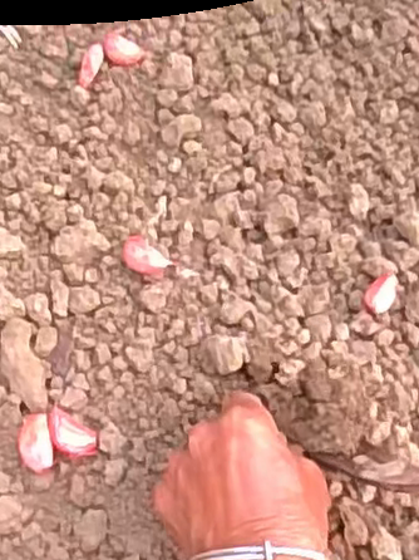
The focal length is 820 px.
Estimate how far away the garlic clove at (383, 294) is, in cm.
48.0
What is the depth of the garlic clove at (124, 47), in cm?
54.5
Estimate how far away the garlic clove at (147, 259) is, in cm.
49.5
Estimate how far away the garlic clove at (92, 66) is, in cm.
54.4
